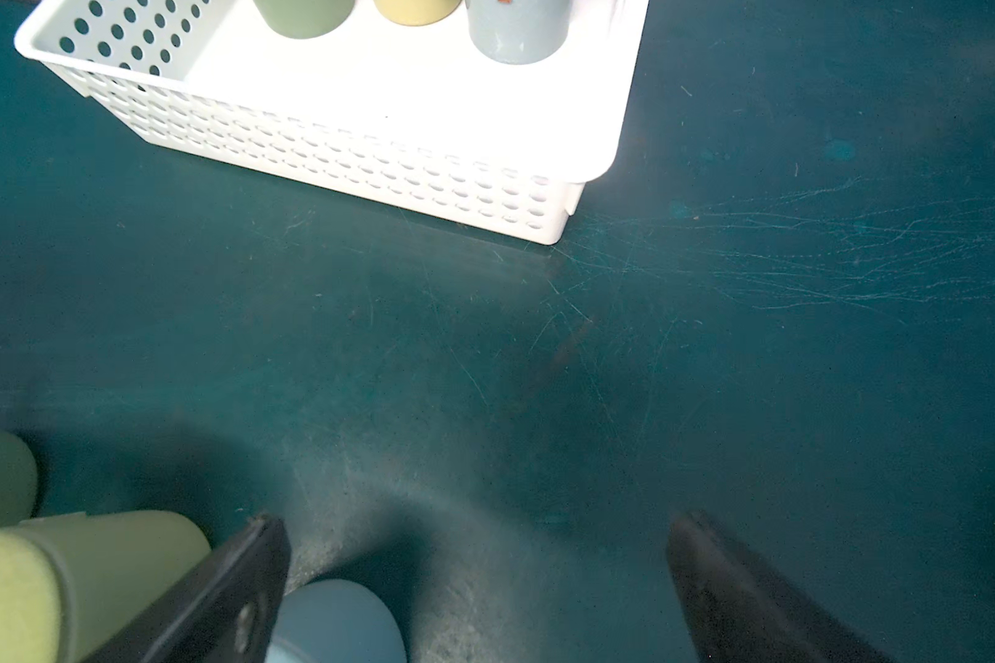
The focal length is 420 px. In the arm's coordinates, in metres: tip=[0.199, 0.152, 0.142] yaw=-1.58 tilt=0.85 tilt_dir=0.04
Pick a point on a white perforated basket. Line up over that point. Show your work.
White perforated basket: at (393, 96)
Spot straight below the gripper: (486, 520)
Gap right in the image ≈ -0.068 m
Gap up in the image ≈ 0.274 m
Image right, in the arm's axes = (cos(yaw), sin(yaw)) = (cos(-1.58), sin(-1.58)) = (-0.009, -1.000)
Image up, in the arm's axes = (-sin(yaw), cos(yaw)) = (1.000, -0.009)
Move = gap right × image right + gap up × image up = -0.068 × (-0.009, -1.000) + 0.274 × (1.000, -0.009) = (0.275, 0.066) m
Goal = tip + move = (0.199, 0.152) + (0.275, 0.066) = (0.474, 0.218) m
Distance to move = √(0.275² + 0.066²) = 0.283 m
Lined up already (within 0.02 m)? 0.283 ≥ 0.02, so no
